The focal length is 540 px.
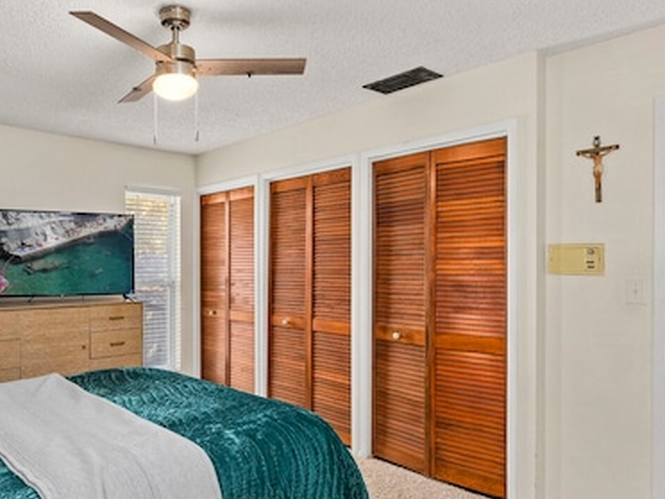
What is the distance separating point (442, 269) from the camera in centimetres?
345

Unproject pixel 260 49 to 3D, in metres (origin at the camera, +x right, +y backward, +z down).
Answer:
(-0.38, -2.77, -1.02)

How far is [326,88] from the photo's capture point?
3.47m

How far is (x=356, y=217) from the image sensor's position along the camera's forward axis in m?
3.87

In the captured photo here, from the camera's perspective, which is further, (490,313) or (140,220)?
(140,220)

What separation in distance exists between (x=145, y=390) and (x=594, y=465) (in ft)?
7.44

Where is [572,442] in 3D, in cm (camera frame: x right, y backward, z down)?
(121, -305, 100)

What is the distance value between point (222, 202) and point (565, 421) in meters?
3.22

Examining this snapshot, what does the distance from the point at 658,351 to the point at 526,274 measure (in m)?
0.66

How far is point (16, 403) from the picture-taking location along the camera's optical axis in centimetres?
207

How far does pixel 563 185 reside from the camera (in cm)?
312

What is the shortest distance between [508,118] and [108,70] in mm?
2225

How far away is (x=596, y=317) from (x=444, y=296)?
30.6 inches

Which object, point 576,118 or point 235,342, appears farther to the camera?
point 235,342

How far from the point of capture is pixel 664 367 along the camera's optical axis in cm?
282

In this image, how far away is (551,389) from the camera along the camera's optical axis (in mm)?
3109

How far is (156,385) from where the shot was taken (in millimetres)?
2532

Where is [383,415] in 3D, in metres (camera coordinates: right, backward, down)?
(0.32, -3.76, 1.12)

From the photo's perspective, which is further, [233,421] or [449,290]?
[449,290]

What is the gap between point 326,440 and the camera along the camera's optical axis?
6.76 ft

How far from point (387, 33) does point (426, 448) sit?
2407 millimetres

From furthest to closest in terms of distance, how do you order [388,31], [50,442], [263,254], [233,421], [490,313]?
[263,254], [490,313], [388,31], [233,421], [50,442]

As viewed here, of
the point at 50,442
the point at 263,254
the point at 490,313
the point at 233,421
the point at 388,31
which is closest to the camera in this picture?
the point at 50,442
